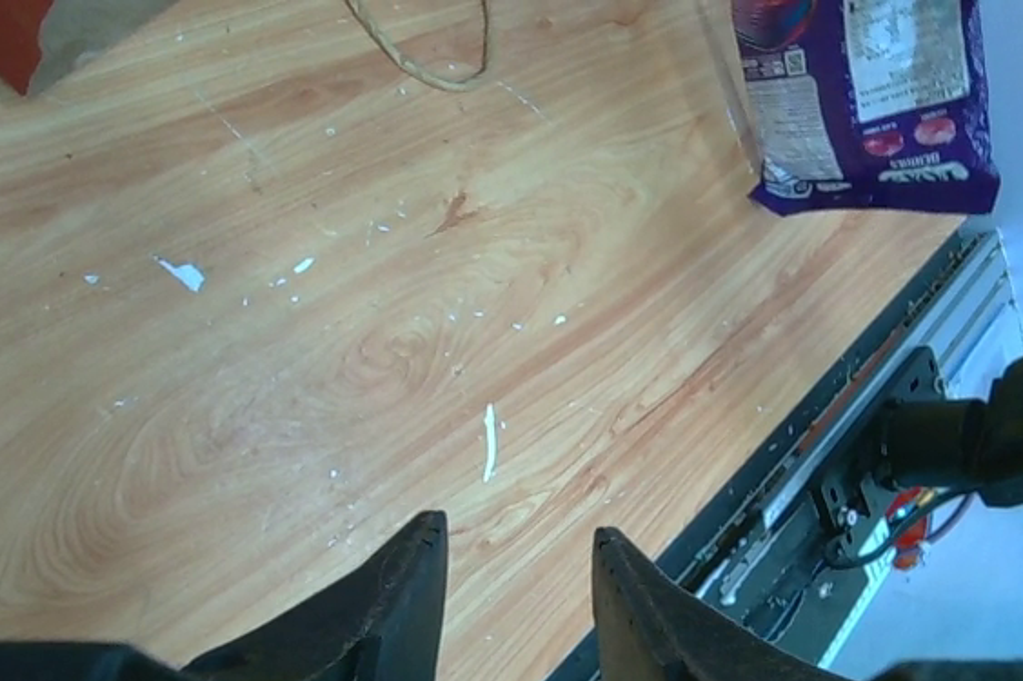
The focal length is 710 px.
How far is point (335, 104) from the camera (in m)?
0.273
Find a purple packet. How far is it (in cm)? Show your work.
Position in the image: (865, 89)
Endpoints: (751, 107), (987, 107)
Size in pixels = 987 - 751 = 236 px
True size ≈ 11.7 cm
Depth = focal length × true size / size in pixels = 710 × 11.7 / 236 = 35.2 cm
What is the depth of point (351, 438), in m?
0.276
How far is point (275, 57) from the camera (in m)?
0.258
